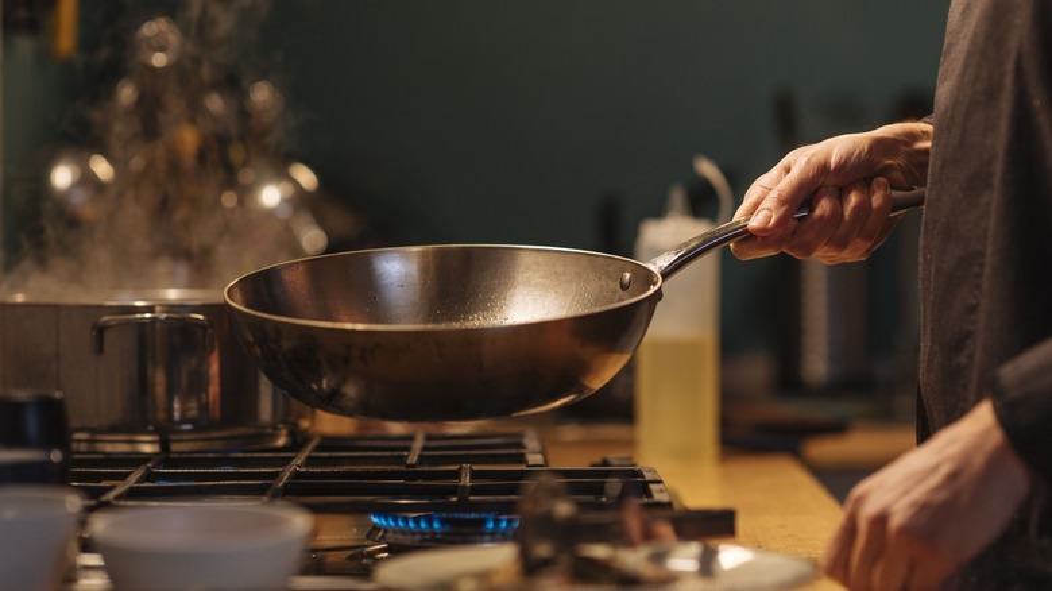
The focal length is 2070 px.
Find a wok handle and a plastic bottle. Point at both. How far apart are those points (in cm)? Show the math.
Wok handle: at (742, 230), depth ~ 134.7 cm
Plastic bottle: at (679, 347), depth ~ 198.9 cm
Gap in the image plane ~ 9.3 cm
Depth gap = 198.9 - 134.7 = 64.2 cm
Distance = sqrt(gap in the image plane**2 + depth gap**2) = sqrt(9.3**2 + 64.2**2) = 64.9 cm
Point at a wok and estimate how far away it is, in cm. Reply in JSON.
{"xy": [456, 327], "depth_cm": 116.7}
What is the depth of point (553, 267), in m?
1.34
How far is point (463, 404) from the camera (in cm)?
118.9
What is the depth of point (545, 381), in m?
1.20
